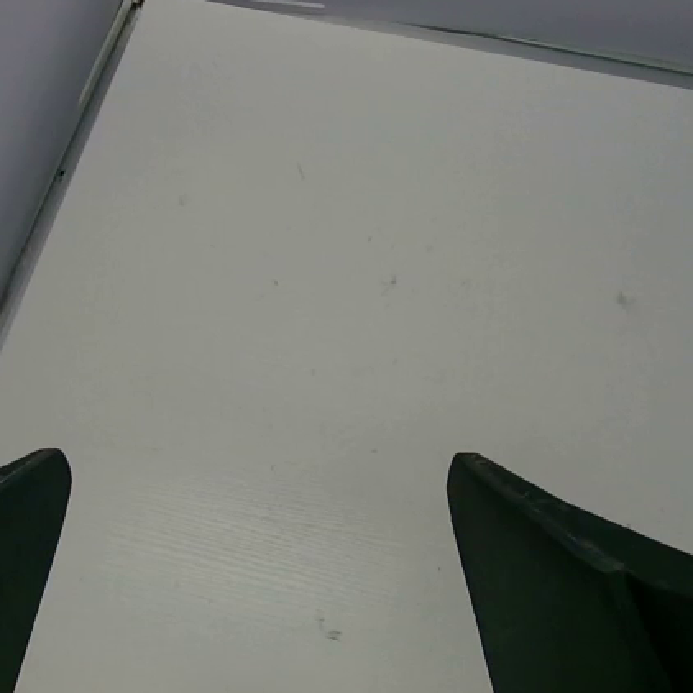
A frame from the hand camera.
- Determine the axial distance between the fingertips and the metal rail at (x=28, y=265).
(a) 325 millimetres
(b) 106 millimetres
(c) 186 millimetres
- a
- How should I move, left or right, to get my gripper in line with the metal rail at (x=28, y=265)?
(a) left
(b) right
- a
